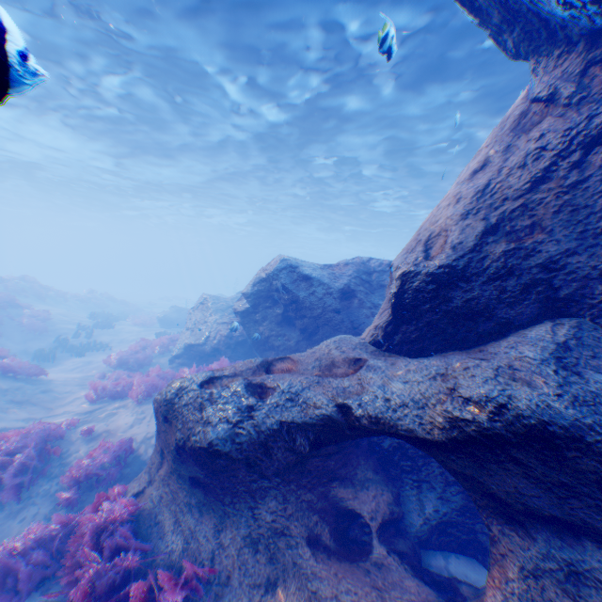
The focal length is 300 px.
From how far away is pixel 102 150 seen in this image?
21812mm

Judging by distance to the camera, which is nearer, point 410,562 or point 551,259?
point 551,259

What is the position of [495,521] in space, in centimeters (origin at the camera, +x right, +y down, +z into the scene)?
(236, 268, 365)

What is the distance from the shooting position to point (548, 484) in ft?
10.3

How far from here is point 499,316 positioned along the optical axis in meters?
4.03

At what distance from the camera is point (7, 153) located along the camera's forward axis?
2470cm

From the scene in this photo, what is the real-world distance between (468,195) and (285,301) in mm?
5892

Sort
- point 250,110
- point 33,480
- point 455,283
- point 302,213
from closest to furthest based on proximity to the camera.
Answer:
1. point 455,283
2. point 33,480
3. point 250,110
4. point 302,213

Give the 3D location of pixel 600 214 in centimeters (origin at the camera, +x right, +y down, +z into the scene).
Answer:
(353, -101, 355)

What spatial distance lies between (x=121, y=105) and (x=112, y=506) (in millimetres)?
18201

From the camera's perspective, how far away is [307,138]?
17.0 metres

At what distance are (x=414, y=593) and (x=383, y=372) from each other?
9.48ft

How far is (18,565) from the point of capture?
4.76 meters

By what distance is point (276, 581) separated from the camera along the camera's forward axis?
4.27 m

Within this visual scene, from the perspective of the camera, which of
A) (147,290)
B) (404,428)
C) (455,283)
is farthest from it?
(147,290)

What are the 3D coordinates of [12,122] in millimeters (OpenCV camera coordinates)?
(-18049, -11159, 18844)

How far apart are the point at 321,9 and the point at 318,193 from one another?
17803mm

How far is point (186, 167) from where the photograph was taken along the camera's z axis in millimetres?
23750

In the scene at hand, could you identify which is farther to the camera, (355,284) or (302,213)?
(302,213)

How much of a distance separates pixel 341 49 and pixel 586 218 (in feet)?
34.5

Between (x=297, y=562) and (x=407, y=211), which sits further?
(x=407, y=211)

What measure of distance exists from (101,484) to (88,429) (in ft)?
6.29

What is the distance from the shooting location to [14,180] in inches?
1302
